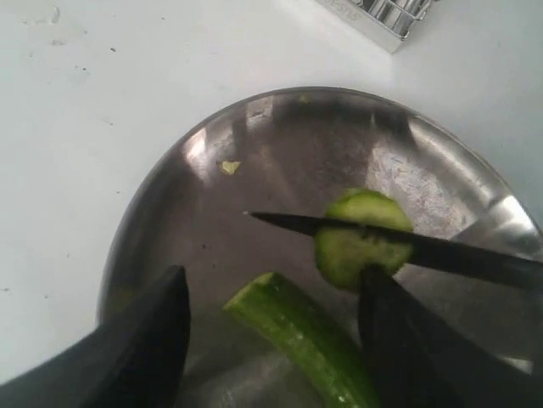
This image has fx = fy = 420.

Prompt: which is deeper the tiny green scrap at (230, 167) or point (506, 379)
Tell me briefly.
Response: The tiny green scrap at (230, 167), I'd say.

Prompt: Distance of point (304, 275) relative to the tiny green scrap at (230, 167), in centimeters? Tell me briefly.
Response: Straight line: 6.8 cm.

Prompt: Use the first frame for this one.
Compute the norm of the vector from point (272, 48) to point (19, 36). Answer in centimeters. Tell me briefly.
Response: Roughly 14.1 cm in a straight line.

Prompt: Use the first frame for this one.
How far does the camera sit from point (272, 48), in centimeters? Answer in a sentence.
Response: I'd estimate 26.9 cm.

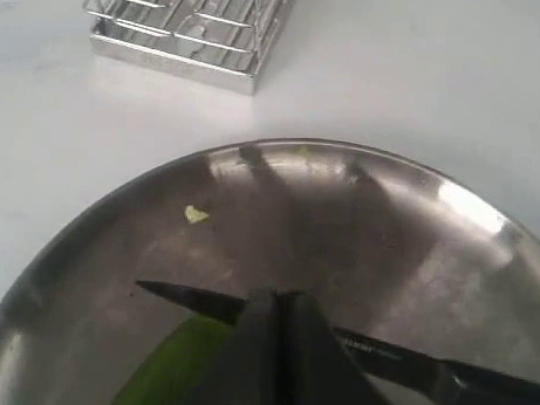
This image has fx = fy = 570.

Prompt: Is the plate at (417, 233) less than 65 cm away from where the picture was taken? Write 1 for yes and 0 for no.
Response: 1

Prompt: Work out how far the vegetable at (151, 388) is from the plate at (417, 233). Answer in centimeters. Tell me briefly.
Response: 13.7 cm or so.

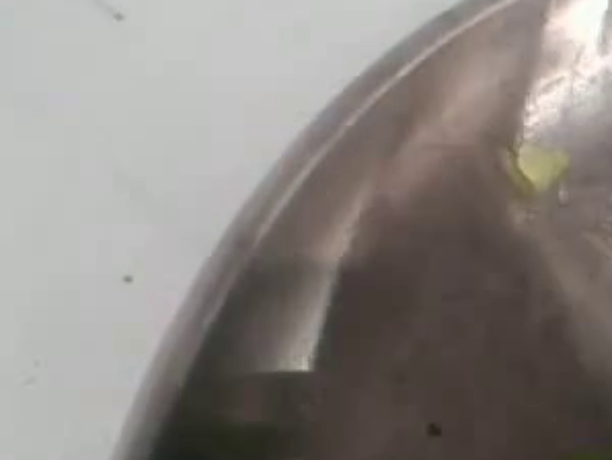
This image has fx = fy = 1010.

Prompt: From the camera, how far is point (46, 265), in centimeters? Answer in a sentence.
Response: It's 12.0 cm away.

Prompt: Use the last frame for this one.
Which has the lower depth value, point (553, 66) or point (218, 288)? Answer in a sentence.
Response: Point (218, 288) is closest.

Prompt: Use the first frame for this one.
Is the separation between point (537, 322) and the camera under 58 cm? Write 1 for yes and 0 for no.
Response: 1

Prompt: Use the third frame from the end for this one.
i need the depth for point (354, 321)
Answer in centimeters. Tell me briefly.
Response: Maybe 21.0 cm.

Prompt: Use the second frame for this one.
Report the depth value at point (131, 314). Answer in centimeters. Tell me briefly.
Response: Roughly 24.8 cm.

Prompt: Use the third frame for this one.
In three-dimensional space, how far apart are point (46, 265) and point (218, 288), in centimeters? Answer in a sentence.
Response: It comes to 1.9 cm.

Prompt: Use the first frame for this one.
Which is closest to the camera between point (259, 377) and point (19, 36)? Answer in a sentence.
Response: That's point (259, 377).

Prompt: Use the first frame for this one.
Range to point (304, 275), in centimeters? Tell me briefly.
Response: Roughly 21.2 cm.

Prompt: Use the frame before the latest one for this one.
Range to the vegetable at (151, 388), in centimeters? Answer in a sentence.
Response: The vegetable at (151, 388) sits about 21.1 cm away.

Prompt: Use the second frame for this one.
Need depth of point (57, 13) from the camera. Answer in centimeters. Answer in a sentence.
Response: It's roughly 35.7 cm from the lens.

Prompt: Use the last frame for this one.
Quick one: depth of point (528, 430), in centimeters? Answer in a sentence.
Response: That's 12.5 cm.

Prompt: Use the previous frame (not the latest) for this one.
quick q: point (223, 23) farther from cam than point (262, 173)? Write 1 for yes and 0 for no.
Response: 1

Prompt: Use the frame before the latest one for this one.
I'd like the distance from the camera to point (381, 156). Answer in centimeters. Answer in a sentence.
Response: I'd estimate 28.5 cm.

